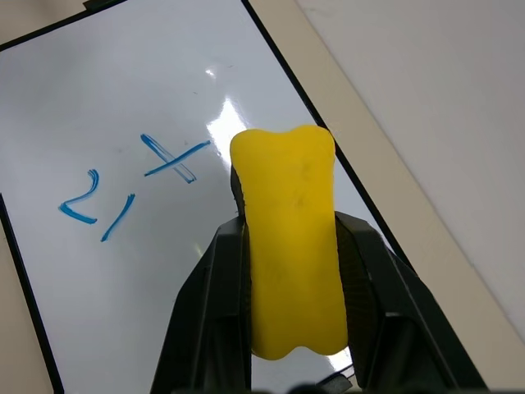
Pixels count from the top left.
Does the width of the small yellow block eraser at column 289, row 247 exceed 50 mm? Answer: No.
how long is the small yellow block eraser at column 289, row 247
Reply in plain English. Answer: The longest visible dimension of the small yellow block eraser at column 289, row 247 is 58 mm.
